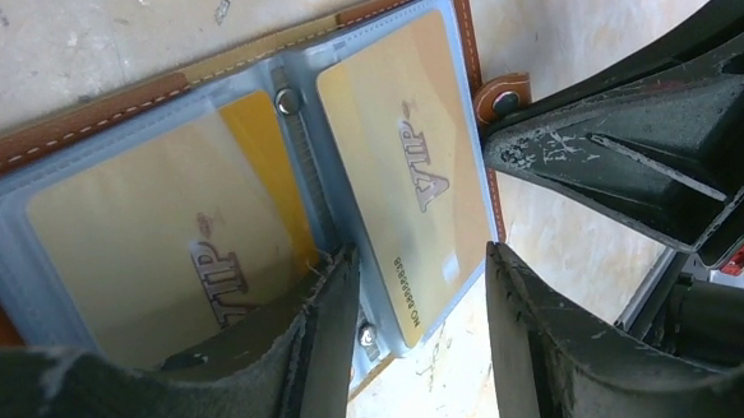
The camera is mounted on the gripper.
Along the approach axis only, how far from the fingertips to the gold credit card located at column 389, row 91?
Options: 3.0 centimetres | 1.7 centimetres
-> 3.0 centimetres
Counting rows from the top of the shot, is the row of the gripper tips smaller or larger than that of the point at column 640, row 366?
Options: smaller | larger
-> smaller
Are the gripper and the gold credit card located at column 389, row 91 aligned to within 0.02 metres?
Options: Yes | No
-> No
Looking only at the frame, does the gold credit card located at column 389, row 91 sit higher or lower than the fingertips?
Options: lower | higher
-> higher
